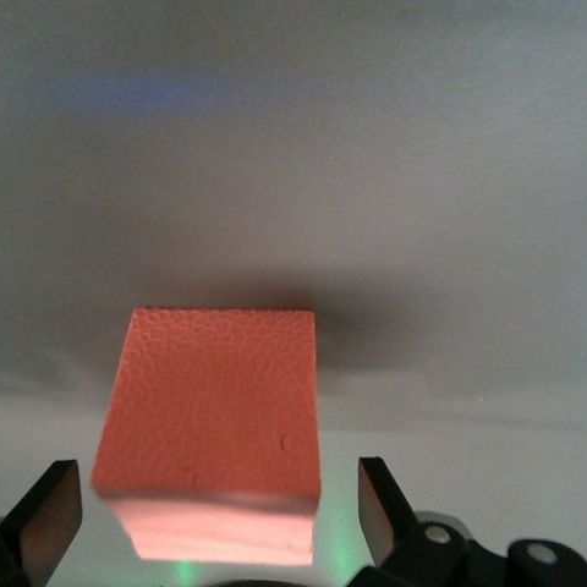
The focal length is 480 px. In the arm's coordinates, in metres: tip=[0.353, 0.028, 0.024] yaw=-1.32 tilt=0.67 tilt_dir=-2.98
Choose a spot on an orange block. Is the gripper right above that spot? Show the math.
Orange block: at (212, 422)
Going straight down, the gripper lands at: (220, 467)
Gap right in the image ≈ 0.002 m
Gap up in the image ≈ 0.044 m
Image right, in the arm's axes = (cos(yaw), sin(yaw)) = (cos(-1.32), sin(-1.32)) = (0.248, -0.969)
Image up, in the arm's axes = (-sin(yaw), cos(yaw)) = (0.969, 0.248)
Move = gap right × image right + gap up × image up = 0.002 × (0.248, -0.969) + 0.044 × (0.969, 0.248) = (0.043, 0.009) m
Target = tip + move = (0.353, 0.028) + (0.043, 0.009) = (0.396, 0.037) m
Distance to move = √(0.043² + 0.009²) = 0.044 m
Lined up (within 0.02 m)? 0.044 ≥ 0.02, so no
